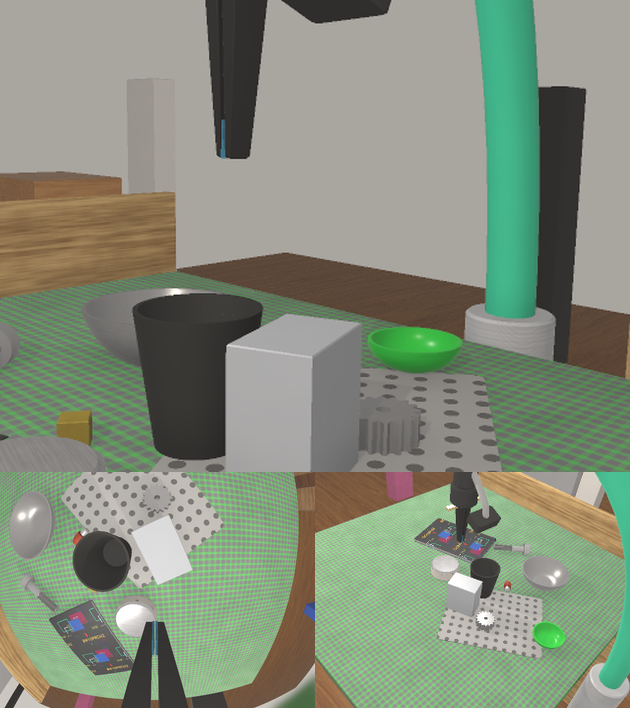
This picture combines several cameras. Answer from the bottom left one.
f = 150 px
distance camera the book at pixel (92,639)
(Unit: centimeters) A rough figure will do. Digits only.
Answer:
34
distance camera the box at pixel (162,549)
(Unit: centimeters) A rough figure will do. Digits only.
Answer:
18
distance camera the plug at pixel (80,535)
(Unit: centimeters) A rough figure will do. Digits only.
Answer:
23
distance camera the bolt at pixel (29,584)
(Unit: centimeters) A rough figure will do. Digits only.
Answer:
26
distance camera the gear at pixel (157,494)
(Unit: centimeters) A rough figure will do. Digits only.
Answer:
21
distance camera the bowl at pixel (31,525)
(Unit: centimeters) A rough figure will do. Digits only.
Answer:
23
